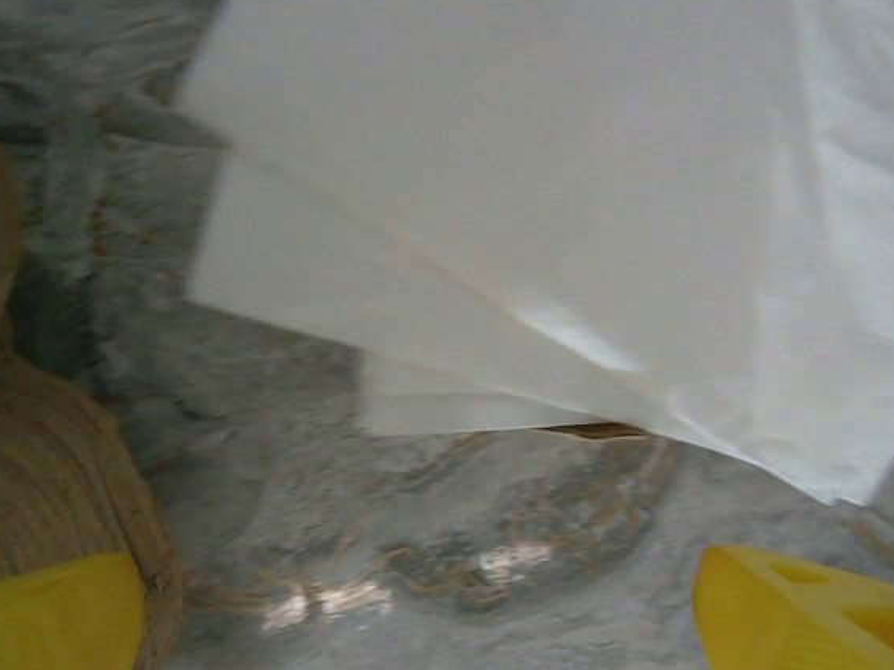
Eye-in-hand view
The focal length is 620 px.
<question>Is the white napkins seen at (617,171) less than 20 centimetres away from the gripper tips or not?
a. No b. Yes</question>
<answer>b.</answer>
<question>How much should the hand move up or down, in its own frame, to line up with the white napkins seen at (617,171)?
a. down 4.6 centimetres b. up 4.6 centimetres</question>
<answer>b.</answer>
